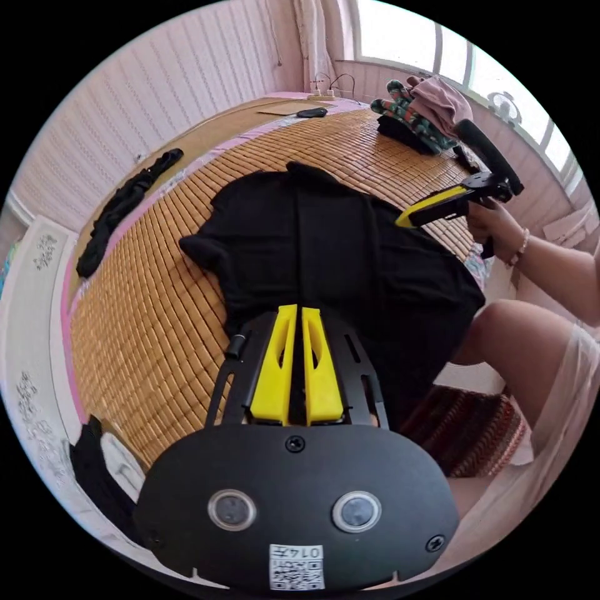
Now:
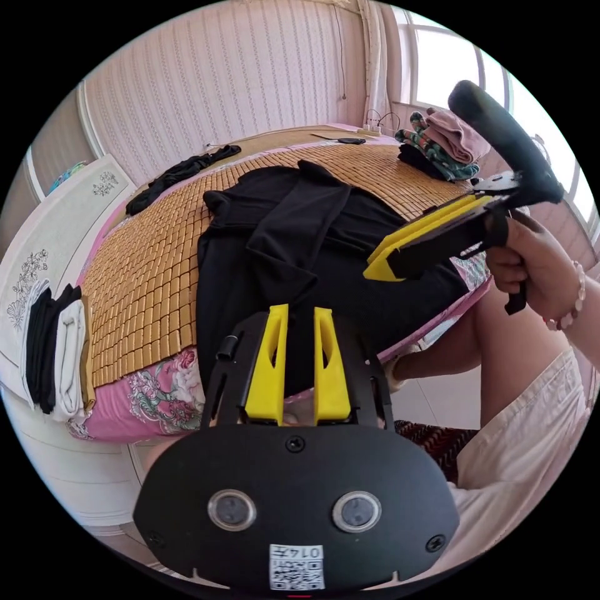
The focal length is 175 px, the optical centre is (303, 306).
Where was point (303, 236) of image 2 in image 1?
[362, 299]
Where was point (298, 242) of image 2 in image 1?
[360, 308]
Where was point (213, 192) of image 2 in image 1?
[196, 240]
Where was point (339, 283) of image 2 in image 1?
[411, 344]
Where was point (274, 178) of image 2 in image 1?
[260, 192]
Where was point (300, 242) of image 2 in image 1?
[363, 307]
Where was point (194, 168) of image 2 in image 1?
[137, 194]
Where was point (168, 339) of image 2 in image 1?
hidden
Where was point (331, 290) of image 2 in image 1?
[407, 354]
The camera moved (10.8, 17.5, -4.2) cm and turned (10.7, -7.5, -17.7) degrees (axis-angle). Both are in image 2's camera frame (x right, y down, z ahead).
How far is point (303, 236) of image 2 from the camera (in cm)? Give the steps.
Same point in image 1: (362, 299)
Lens distortion: small
With the camera's turn undone = (362, 299) rotated by (-10.7, 7.5, 17.7) degrees = (384, 355)
Parallax in y = 355 - 236 = 119 px
Pixels from centre = 355 - 306 = 49 px
Depth = (focal length × move down - pixels from centre × move ahead) / parallax = (175 × 17.5 - 49 × (-4.2)) / 119 = (3062.5 - (-205.8)) / 119 = 3268.3 / 119 = 27.5 cm
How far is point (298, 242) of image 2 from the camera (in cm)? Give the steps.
Same point in image 1: (360, 308)
Lens distortion: small
With the camera's turn undone = (360, 308) rotated by (-10.7, 7.5, 17.7) degrees = (380, 364)
Parallax in y = 364 - 242 = 122 px
Pixels from centre = 364 - 306 = 58 px
Depth = (focal length × move down - pixels from centre × move ahead) / parallax = (175 × 17.5 - 58 × (-4.2)) / 122 = (3062.5 - (-243.6)) / 122 = 3306.1 / 122 = 27.1 cm
